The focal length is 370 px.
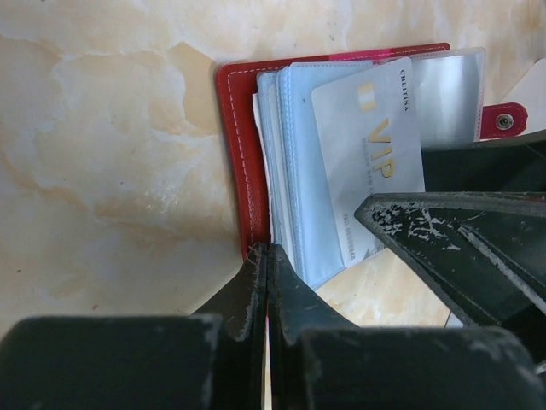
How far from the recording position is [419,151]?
178mm

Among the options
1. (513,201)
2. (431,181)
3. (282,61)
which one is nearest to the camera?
(513,201)

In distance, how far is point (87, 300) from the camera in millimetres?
113

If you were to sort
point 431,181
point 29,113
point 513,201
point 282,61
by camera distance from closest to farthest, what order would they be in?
point 29,113 → point 513,201 → point 282,61 → point 431,181

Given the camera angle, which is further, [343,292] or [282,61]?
[343,292]

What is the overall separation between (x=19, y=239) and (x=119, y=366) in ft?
0.287

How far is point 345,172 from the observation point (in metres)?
0.157

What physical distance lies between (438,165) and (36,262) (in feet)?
0.562

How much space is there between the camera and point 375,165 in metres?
0.166

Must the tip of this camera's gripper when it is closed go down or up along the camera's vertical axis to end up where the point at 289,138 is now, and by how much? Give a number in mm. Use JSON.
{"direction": "up", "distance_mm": 44}

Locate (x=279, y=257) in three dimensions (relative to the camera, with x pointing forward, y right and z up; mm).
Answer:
(130, 2, -18)

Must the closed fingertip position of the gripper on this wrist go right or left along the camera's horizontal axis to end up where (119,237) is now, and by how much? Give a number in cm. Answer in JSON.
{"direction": "left", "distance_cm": 4.7}

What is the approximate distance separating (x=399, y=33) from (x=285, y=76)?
0.098 m

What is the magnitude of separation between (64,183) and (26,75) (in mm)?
29

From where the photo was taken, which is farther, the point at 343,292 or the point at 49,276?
the point at 343,292

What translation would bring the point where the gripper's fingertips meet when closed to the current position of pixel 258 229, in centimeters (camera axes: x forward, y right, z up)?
(-0.1, -0.4, 1.0)

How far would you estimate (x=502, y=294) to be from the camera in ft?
0.435

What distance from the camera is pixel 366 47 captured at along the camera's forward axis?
0.179m

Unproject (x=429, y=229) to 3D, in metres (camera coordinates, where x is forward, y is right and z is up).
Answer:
(0.136, 0.058, -0.009)

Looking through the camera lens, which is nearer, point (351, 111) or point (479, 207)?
point (479, 207)

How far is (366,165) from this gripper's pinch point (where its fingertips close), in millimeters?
58

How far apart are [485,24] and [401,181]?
6.48 inches

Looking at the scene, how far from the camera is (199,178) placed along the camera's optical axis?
132 millimetres

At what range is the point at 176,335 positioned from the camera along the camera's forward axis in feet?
0.110

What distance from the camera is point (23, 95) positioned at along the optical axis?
94 millimetres

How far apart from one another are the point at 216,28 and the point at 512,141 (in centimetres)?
14.0

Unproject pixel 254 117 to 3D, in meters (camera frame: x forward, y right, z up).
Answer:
(0.138, -0.007, 0.033)
